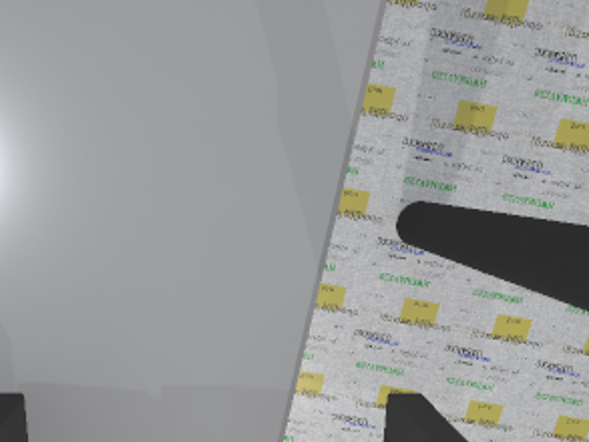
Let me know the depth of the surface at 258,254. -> About 4.5 in.
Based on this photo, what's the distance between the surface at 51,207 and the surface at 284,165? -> Around 2.1 in.
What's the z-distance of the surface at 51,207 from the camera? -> Looks like 4.1 in.
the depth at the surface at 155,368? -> Its depth is about 4.4 in.
